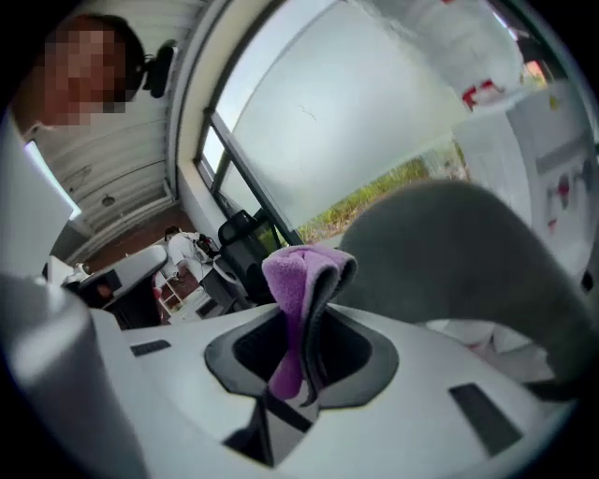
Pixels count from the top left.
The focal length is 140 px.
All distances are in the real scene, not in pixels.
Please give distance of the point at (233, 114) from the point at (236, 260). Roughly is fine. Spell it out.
one hundred forty-eight centimetres
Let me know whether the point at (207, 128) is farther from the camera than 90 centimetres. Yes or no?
yes
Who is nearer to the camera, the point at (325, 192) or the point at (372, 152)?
the point at (372, 152)
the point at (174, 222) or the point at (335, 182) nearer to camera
the point at (335, 182)
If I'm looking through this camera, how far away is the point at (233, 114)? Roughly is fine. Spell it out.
one hundred nine centimetres
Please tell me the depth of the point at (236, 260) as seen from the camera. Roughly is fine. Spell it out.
one hundred thirteen centimetres
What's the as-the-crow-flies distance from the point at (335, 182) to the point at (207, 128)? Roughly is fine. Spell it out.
one hundred eighty-five centimetres
